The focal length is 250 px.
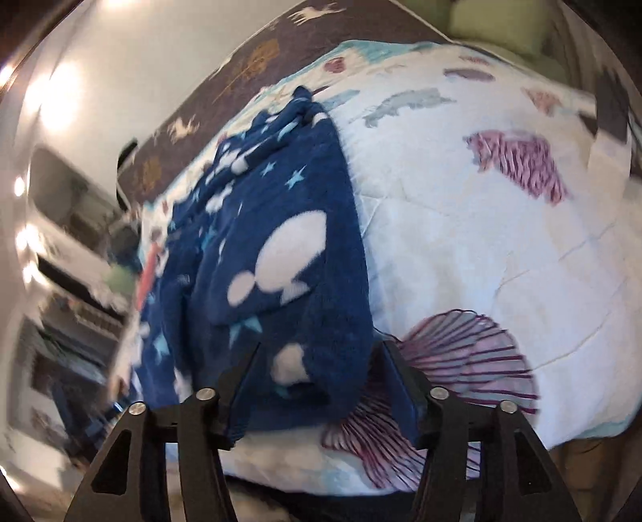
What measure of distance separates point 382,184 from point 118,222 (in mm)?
1570

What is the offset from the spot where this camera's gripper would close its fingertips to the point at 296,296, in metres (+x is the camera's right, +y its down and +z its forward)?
(-0.016, -0.029, 0.009)

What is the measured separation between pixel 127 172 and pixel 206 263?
157.2 centimetres

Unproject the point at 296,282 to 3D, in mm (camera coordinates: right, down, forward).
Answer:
(-16, 0, 141)

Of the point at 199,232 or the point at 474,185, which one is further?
the point at 199,232

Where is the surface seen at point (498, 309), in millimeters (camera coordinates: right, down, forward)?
(80, 12, 92)

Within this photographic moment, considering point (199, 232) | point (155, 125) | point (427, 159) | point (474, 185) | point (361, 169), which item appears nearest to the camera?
point (474, 185)

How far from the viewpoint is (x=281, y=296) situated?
0.145 m

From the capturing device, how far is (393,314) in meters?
0.120

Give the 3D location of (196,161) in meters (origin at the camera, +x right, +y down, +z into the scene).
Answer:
(-0.598, -0.568, 0.953)

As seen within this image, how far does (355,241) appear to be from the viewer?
0.137 m

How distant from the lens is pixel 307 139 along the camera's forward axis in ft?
0.807

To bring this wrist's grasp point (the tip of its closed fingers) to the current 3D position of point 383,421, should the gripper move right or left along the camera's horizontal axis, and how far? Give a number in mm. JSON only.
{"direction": "right", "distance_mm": 28}

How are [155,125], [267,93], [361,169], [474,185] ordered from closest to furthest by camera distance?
1. [474,185]
2. [361,169]
3. [267,93]
4. [155,125]

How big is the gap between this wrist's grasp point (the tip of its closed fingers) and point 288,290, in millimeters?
41

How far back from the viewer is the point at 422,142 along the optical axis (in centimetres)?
17.1

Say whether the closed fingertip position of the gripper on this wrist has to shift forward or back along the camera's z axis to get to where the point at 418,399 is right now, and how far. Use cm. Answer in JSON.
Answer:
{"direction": "back", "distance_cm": 6.1}

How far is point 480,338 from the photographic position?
0.302 ft

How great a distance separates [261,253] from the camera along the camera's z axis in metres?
0.175

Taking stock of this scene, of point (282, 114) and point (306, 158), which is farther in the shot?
point (282, 114)

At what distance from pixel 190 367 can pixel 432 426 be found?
0.204 metres

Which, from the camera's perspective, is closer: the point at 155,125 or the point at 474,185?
the point at 474,185

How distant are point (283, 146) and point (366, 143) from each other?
0.127 meters

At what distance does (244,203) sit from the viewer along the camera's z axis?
247 millimetres

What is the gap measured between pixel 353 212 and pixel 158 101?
1.649 metres

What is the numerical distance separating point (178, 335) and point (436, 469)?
0.238 m

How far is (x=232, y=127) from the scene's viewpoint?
824mm
